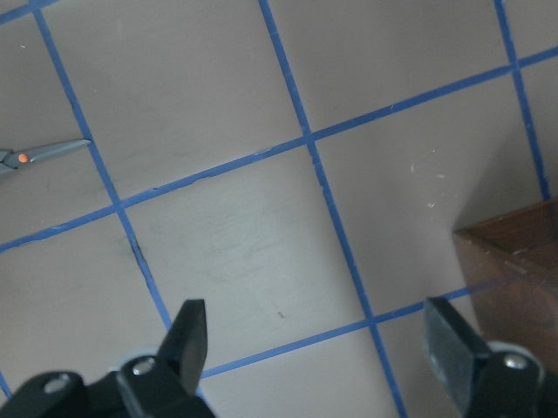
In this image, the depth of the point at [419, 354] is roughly 20.1 inches.
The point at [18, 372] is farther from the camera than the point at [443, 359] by 15.8 inches.
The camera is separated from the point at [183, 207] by 19.2 inches.
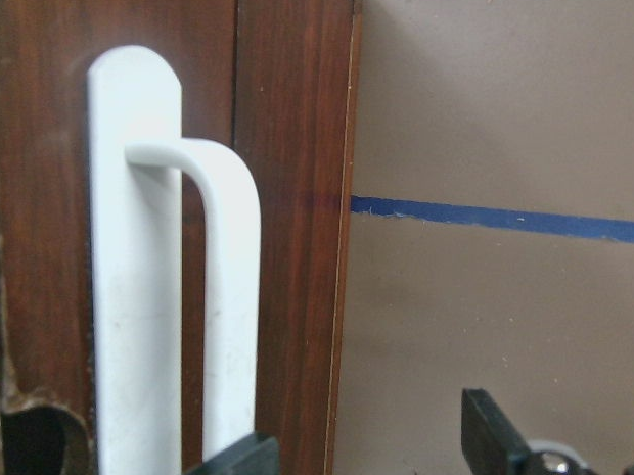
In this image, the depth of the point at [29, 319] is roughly 4.0 inches.
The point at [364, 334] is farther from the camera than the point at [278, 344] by 2.6 inches.
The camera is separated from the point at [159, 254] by 5.0 inches.
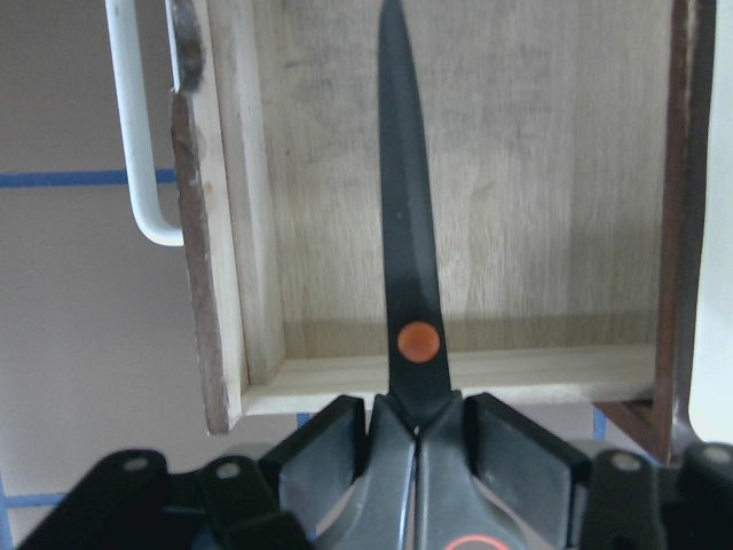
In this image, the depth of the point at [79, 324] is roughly 15.3 inches.
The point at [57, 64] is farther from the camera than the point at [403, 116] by 8.9 inches.
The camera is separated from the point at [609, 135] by 10.4 inches.
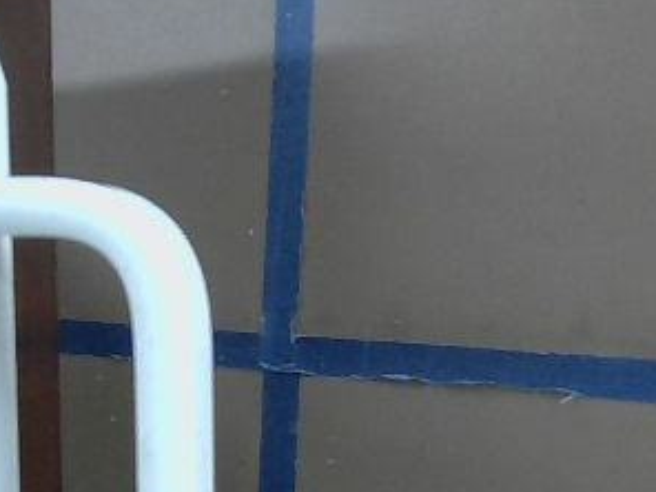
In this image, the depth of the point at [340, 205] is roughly 10.4 inches.
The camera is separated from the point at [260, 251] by 10.6 inches.
